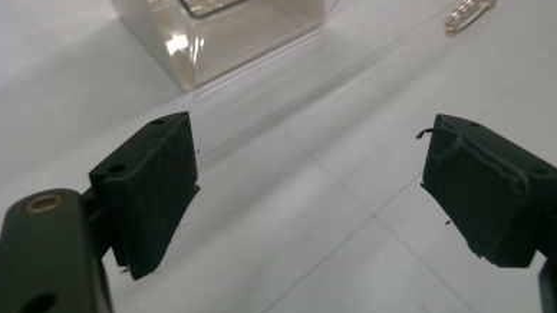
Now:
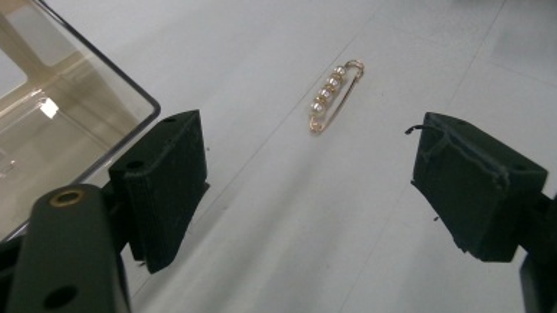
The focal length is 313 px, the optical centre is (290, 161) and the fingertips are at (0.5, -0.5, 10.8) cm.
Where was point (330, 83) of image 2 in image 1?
[468, 2]
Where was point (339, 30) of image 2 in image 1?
out of view
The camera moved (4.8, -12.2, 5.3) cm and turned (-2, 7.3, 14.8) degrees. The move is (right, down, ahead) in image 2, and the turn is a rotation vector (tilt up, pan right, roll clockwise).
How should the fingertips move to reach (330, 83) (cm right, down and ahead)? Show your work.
In image 1: (468, 2)
Lens distortion: small
Without the rotation = (468, 2) rotated by (2, -7.3, -14.8) degrees = (377, -37)
Shift in y = -37 - 83 = -120 px
Pixels from centre = -37 - 161 = -198 px
Depth = (focal length · move down - pixels from centre · move ahead) / shift = (313 · (-12.2) - (-198) · 5.3) / (-120) = (-3818.6 - (-1049.4)) / (-120) = -2769.2 / (-120) = 23.1 cm
Right of the camera = (x - centre x) · depth / focal length = (330 - 290) · 23.1 / 313 = 3.0 cm
Down from the camera = (y - centre y) · depth / focal length = (83 - 161) · 23.1 / 313 = -5.8 cm
From the fingertips = (right, down, depth) - fingertips = (3.0, -5.8, 23.1) - (0.5, -0.5, 10.8) = (2.5, -5.3, 12.3) cm
Would closing now pinch that exact spot? no
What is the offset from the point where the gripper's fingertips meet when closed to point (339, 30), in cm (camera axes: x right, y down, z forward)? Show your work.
In image 1: out of view, so can't triangulate
Depth by eye ≈ 27.0 cm
Right of the camera = (x - centre x) · depth / focal length = (339 - 290) · 27.0 / 313 = 4.2 cm
Down from the camera = (y - centre y) · depth / focal length = (30 - 161) · 27.0 / 313 = -11.3 cm
From the fingertips = (right, down, depth) - fingertips = (4.2, -11.3, 27.0) - (0.5, -0.5, 10.8) = (3.7, -10.8, 16.2) cm
Would closing now pinch that exact spot? no
